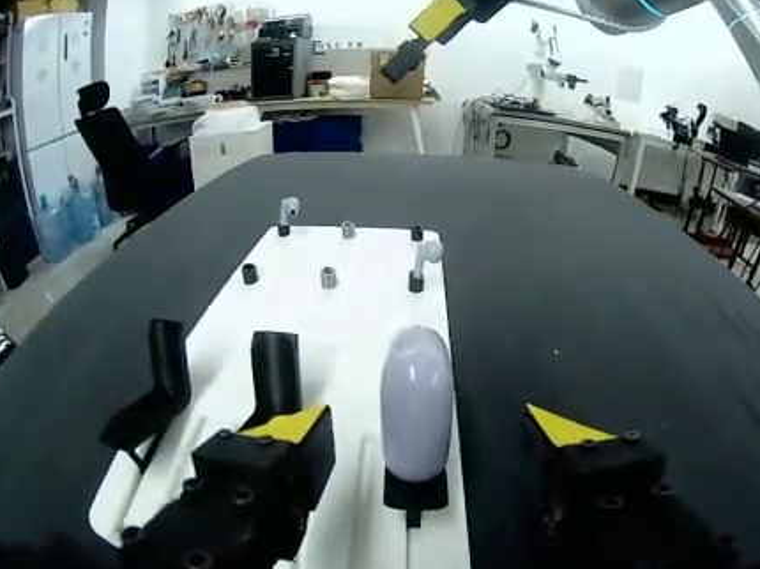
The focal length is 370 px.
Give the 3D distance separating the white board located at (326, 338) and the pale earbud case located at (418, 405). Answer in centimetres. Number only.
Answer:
11.5
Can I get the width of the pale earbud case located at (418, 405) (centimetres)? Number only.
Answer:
2.2
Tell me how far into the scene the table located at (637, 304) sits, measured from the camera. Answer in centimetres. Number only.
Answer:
27.1
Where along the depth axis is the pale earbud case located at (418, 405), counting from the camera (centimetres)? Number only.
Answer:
10.5
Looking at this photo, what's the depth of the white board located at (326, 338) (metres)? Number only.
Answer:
0.206
